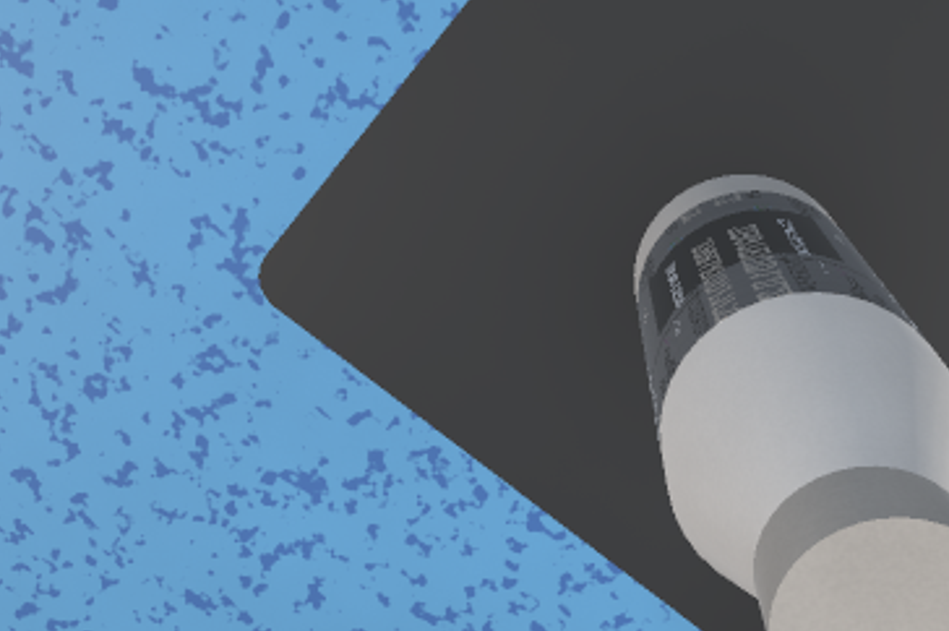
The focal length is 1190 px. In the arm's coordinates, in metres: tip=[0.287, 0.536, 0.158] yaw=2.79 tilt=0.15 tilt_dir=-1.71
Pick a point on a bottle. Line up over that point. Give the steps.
Bottle: pixel (817, 439)
Where the gripper would land: (530, 162)
Gap right in the picture ~ 0.043 m
Gap up in the picture ~ -0.012 m
Picture right, in the arm's axes = (cos(yaw), sin(yaw)) = (cos(2.79), sin(2.79)) = (-0.939, 0.344)
Picture up, in the arm's axes = (-sin(yaw), cos(yaw)) = (-0.344, -0.939)
Move = gap right * picture right + gap up * picture up = 0.043 * (-0.939, 0.344) + (-0.012) * (-0.344, -0.939) = (-0.036, 0.026) m
New position = tip + move = (0.287, 0.536) + (-0.036, 0.026) = (0.251, 0.562) m
Length of the move = sqrt((-0.036)**2 + 0.026**2) = 0.044 m
Lined up before the move (within 0.02 m)? 0.044 >= 0.02, so no
